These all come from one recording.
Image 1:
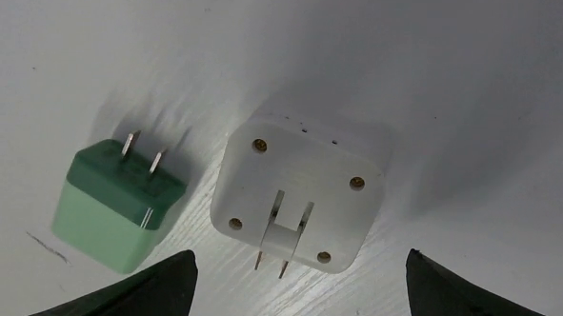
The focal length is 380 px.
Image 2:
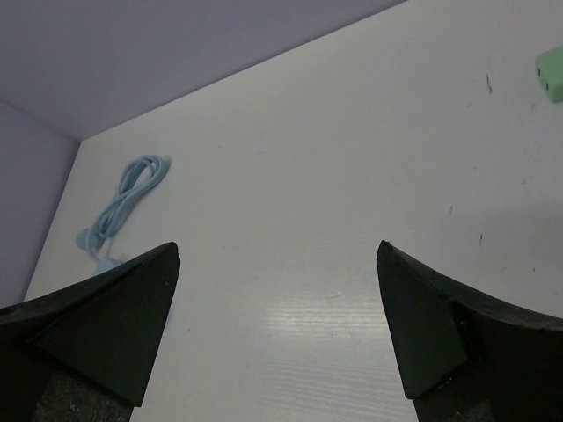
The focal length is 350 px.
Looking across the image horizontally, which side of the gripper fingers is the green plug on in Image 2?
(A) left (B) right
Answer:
B
